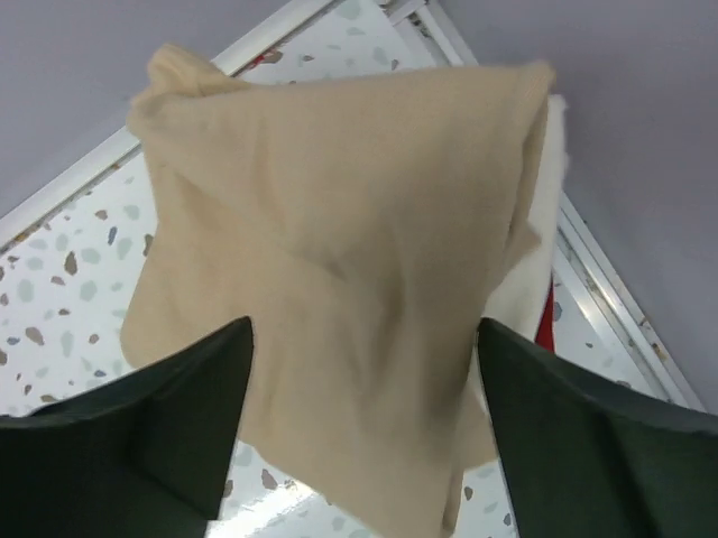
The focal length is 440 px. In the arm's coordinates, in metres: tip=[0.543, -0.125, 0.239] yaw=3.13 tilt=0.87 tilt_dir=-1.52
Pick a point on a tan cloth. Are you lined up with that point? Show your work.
Tan cloth: pixel (348, 213)
Spot straight below the gripper: (385, 296)
Gap right in the picture ≈ -0.011 m
Gap up in the picture ≈ 0.045 m
Picture right, in the arm's axes = (cos(yaw), sin(yaw)) = (cos(3.13), sin(3.13)) = (-1.000, 0.012)
Picture up, in the arm's axes = (-sin(yaw), cos(yaw)) = (-0.012, -1.000)
Move = gap right * picture right + gap up * picture up = -0.011 * (-1.000, 0.012) + 0.045 * (-0.012, -1.000) = (0.010, -0.045) m
Goal = tip + move = (0.543, -0.125) + (0.010, -0.045) = (0.553, -0.170) m
Length of the move = sqrt(0.010^2 + (-0.045)^2) = 0.046 m
Lined up (within 0.02 m)? 0.046 >= 0.02, so no
